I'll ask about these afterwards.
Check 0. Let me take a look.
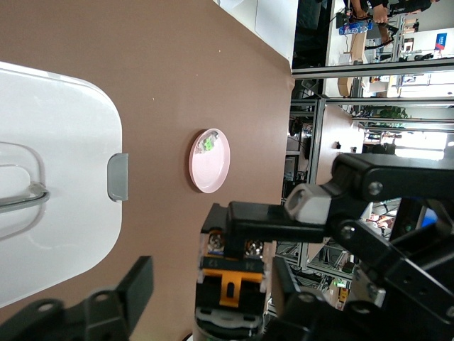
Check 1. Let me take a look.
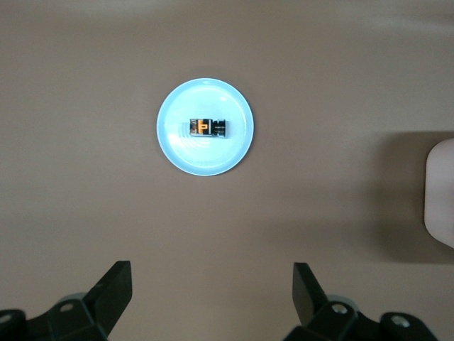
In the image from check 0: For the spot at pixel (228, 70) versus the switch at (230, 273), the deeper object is the spot at pixel (228, 70).
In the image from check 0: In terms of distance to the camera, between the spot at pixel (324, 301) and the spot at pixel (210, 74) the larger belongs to the spot at pixel (210, 74).
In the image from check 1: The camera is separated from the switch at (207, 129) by 19.9 inches.
